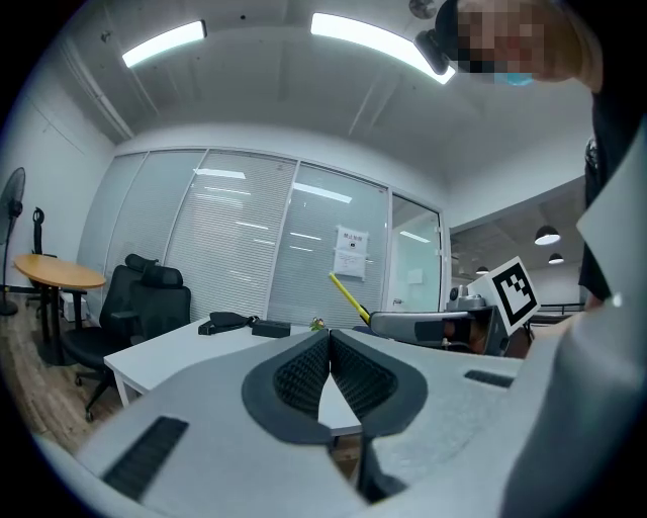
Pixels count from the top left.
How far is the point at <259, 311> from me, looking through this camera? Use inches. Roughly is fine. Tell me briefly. Looking through the camera, the point at <259, 311> is about 45in away.
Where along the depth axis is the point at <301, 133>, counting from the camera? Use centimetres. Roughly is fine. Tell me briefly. The range from the camera to the point at <301, 133> is 148cm.
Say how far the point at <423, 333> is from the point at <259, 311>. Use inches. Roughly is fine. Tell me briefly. The distance from the point at <423, 333> to the point at <259, 311> is 50in.
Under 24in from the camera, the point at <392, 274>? no
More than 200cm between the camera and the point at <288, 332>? no
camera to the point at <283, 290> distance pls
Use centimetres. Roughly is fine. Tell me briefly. The distance between the lens and the point at <283, 290> is 123cm.
